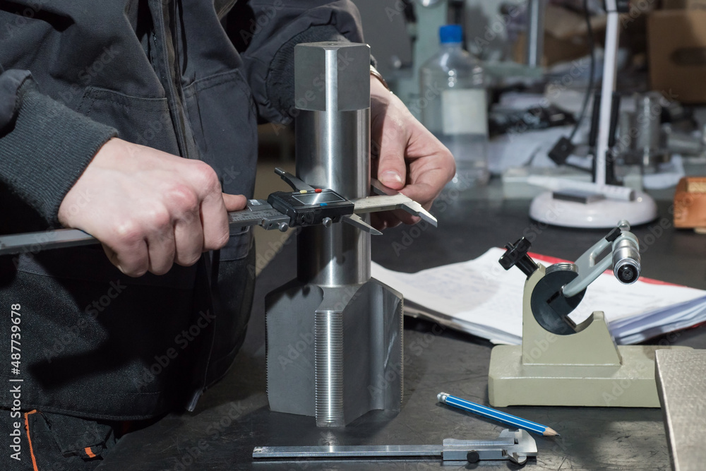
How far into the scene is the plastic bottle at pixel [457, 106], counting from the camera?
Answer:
176.7 cm
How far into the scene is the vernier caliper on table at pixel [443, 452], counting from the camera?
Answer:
84.0 cm
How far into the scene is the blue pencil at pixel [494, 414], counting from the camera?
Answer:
89.7 cm
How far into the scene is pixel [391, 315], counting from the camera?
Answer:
90.2 cm
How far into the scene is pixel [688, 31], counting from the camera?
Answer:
216.4 cm
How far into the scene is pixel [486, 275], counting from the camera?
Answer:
121.7 cm
